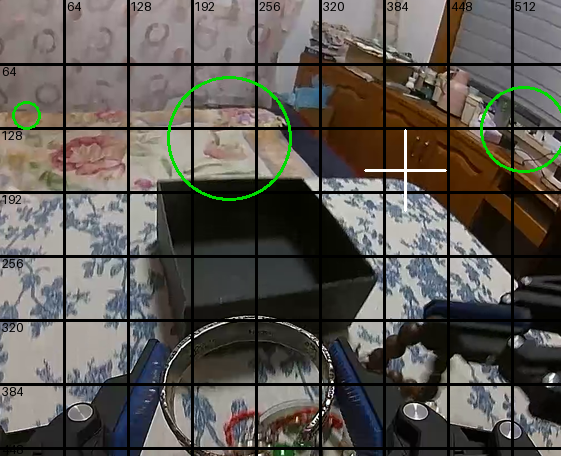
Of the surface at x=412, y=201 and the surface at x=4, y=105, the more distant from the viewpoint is the surface at x=4, y=105.
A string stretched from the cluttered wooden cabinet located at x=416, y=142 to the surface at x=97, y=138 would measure 52.6 inches.
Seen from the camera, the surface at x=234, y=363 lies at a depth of 8.1 inches.
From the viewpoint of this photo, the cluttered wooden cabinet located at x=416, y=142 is 58.3 inches away.
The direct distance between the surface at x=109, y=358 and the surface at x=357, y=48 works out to 76.9 inches.
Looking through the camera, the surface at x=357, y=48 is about 67.0 inches away.
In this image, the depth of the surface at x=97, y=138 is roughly 40.0 inches.
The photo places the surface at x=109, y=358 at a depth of 7.2 inches.
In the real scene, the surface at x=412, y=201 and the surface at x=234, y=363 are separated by 14.4 inches, point to point.
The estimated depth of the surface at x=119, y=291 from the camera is 9.0 inches.
